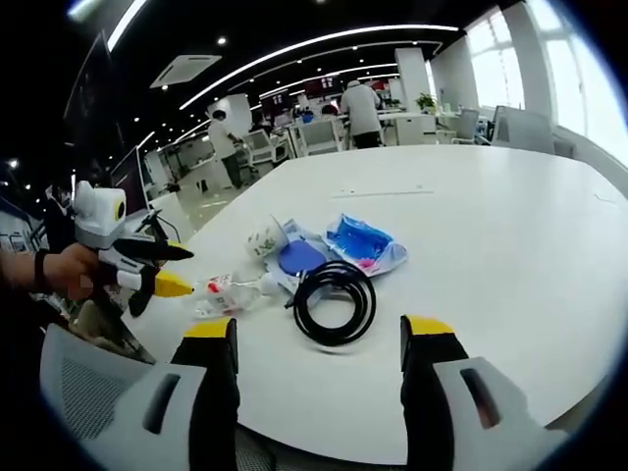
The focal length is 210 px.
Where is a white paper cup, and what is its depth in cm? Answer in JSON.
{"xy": [269, 239], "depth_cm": 38.4}
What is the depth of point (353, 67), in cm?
445.4
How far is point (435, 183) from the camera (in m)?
0.540
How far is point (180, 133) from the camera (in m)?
4.704
